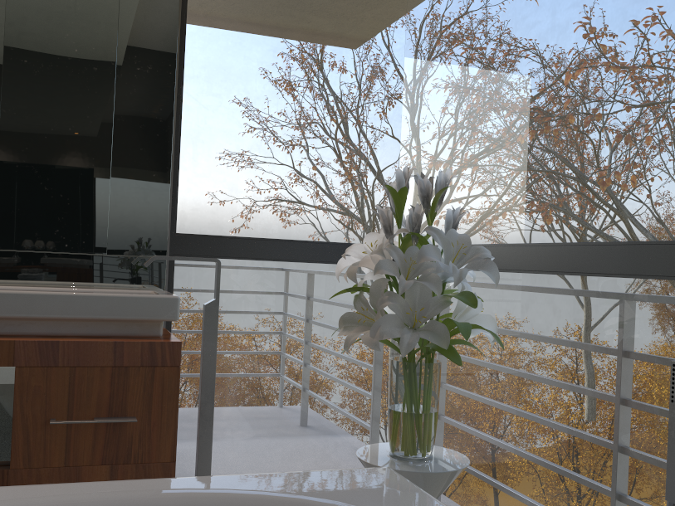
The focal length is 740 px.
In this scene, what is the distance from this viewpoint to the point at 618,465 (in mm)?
5090

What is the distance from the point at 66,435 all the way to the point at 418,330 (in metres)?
1.21

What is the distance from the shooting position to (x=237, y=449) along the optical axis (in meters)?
7.80

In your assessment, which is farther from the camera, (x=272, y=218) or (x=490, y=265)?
(x=272, y=218)

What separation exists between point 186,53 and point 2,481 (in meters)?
3.73

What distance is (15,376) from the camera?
226 centimetres

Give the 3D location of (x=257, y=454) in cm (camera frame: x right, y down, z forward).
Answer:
(-85, 214, 778)

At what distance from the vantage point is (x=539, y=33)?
4.44 metres

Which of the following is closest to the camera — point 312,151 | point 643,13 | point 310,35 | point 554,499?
point 643,13

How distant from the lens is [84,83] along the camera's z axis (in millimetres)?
2754

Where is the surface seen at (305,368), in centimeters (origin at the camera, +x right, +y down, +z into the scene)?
(-39, 140, 888)

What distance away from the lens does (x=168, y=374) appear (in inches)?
95.4

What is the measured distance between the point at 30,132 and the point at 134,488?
166 centimetres

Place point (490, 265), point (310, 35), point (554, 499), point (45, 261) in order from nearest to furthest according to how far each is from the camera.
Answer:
point (490, 265), point (45, 261), point (310, 35), point (554, 499)

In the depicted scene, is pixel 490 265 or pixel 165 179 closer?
pixel 490 265

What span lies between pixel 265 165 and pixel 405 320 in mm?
3837

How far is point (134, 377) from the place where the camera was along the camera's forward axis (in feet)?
7.82

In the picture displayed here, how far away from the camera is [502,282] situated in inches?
176

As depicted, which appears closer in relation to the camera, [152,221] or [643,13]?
[152,221]

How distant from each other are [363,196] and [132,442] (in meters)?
21.0

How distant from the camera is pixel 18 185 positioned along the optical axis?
2.68 metres

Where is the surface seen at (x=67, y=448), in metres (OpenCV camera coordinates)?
(-0.85, 0.62, 2.32)

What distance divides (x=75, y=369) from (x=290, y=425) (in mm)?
6442
